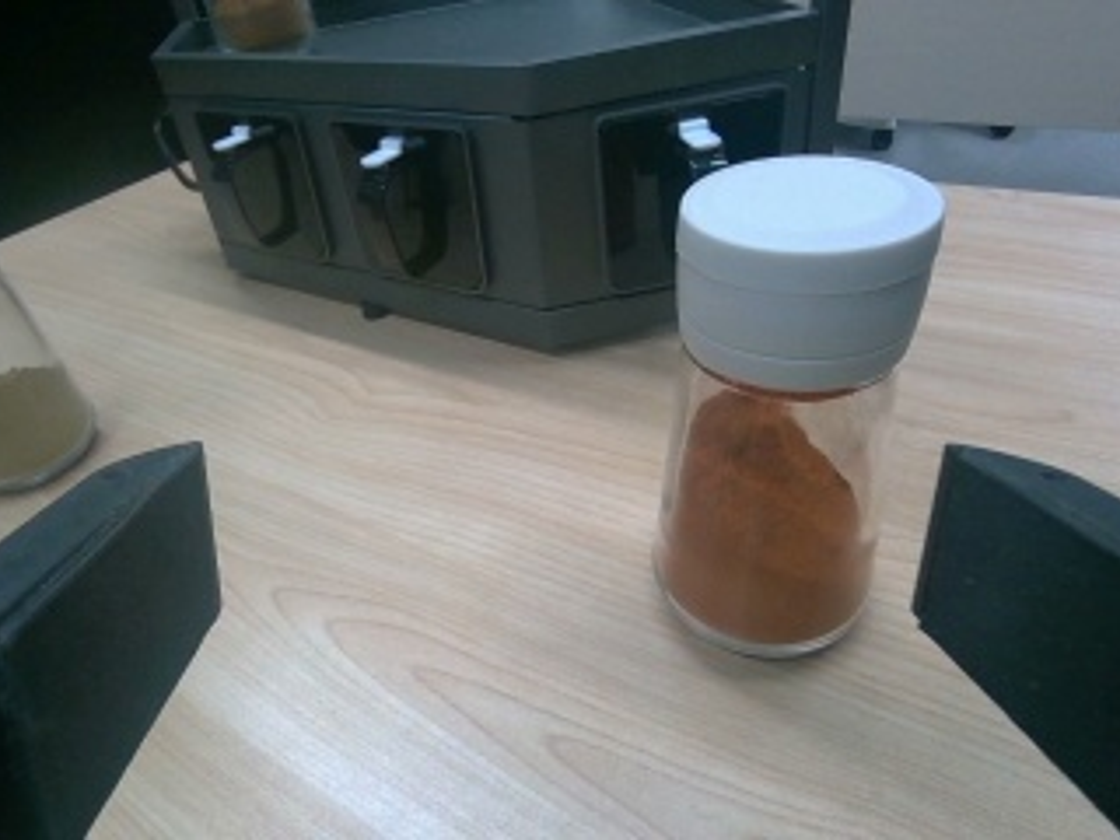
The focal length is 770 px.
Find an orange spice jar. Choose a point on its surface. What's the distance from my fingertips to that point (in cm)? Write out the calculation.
Where the fingertips would meet: pixel (555, 466), depth ≈ 11.2 cm
Orange spice jar: pixel (785, 435), depth ≈ 17.9 cm
Forward = object depth - fingertip depth = 17.9 - 11.2 = 6.7 cm
Right of the fingertips ≈ 5.9 cm
Down from the fingertips ≈ -0.3 cm
Straight-line distance = sqrt(forward^2 + right^2 + down^2) = sqrt(6.7^2 + 5.9^2 + (-0.3)^2) = 8.9 cm
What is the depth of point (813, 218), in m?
0.16
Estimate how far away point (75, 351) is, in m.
0.45
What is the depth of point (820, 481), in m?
0.18
